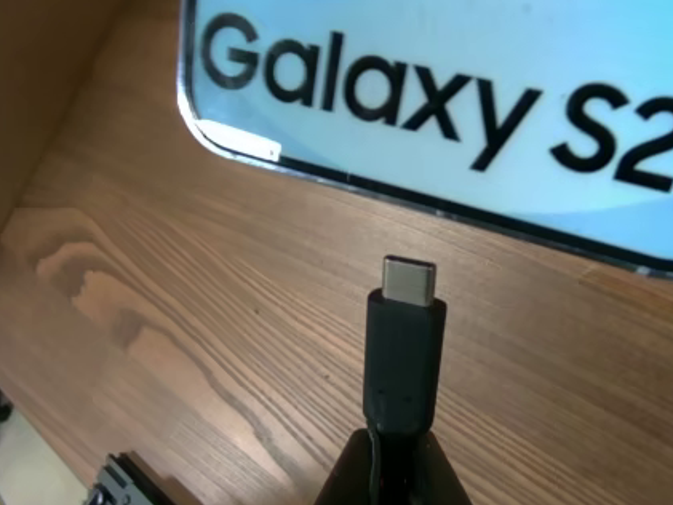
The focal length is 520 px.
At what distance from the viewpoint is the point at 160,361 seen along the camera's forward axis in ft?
1.859

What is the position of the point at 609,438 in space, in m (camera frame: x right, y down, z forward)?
(0.190, 0.130, 0.338)

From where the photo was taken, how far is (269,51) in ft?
0.198

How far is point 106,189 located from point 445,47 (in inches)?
27.87

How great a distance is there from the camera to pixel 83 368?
624 mm

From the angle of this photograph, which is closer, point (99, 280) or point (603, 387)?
point (603, 387)

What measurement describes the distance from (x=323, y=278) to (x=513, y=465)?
23.0cm

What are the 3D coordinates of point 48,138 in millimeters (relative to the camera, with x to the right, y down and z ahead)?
(-403, -161, 782)

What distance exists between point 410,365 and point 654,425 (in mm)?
331

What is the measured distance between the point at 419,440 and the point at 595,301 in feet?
1.096

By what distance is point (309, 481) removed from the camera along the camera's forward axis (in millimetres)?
445

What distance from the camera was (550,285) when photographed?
15.14 inches

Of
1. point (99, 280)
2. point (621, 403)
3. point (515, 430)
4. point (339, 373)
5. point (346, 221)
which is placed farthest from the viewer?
point (99, 280)

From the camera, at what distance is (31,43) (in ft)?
2.366

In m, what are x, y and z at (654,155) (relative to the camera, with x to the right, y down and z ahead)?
(0.030, -0.009, 0.047)

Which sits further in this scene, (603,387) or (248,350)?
(248,350)

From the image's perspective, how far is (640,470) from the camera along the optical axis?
0.324 m

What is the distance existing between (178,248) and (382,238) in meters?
0.251

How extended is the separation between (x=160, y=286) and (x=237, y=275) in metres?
0.107

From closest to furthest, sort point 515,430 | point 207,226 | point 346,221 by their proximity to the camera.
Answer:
1. point 515,430
2. point 346,221
3. point 207,226

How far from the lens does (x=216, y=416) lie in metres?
0.512

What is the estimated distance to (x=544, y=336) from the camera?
14.87 inches
